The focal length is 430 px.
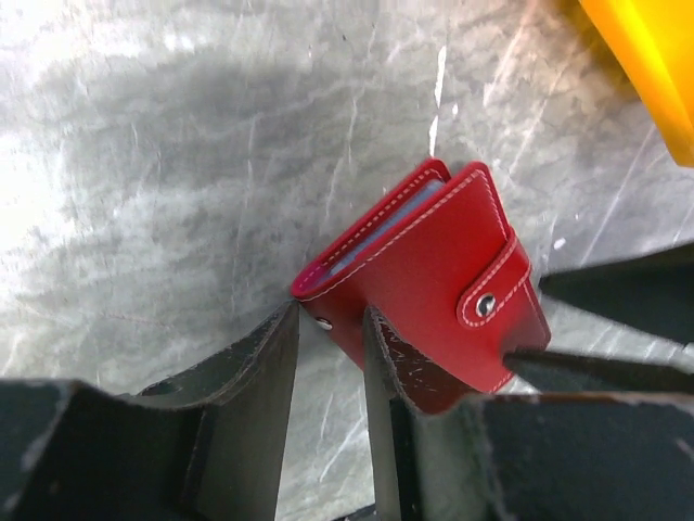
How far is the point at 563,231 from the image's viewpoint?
20.7cm

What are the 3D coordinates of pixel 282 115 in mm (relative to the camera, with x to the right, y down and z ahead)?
(-19, -45, 128)

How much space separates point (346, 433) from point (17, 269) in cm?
14.0

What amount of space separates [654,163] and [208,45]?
0.738 ft

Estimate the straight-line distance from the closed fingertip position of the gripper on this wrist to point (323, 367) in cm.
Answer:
3.3

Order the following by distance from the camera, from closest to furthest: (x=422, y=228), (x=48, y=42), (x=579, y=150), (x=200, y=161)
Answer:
(x=48, y=42) → (x=200, y=161) → (x=422, y=228) → (x=579, y=150)

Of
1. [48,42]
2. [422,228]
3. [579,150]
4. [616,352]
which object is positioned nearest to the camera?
[48,42]

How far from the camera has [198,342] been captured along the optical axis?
0.143m

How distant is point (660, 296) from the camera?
16.8cm

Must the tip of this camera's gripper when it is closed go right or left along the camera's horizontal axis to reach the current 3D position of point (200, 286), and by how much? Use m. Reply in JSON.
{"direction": "left", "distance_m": 0.041}

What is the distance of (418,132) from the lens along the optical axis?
15.1 centimetres

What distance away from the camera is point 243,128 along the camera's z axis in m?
0.125

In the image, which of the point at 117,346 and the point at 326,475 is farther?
the point at 326,475

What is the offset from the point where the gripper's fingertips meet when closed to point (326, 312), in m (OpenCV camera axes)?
(0.000, -0.001, -0.003)

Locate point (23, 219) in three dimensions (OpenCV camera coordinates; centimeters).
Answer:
(-8.4, -1.1, 10.9)

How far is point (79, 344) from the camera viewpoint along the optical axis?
12.7 cm

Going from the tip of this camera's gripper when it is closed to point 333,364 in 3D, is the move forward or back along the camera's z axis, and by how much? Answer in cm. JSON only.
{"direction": "forward", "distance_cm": 2.3}

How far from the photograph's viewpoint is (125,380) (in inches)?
5.39

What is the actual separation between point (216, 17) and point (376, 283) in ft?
0.302

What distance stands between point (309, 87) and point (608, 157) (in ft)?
0.510

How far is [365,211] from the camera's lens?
153 millimetres

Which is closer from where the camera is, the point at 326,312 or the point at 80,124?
the point at 80,124

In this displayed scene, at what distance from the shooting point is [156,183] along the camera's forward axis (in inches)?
4.73

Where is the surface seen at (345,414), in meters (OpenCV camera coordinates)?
(0.000, 0.066, 0.186)

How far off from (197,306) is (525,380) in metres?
0.134

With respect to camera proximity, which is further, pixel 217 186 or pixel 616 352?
pixel 616 352
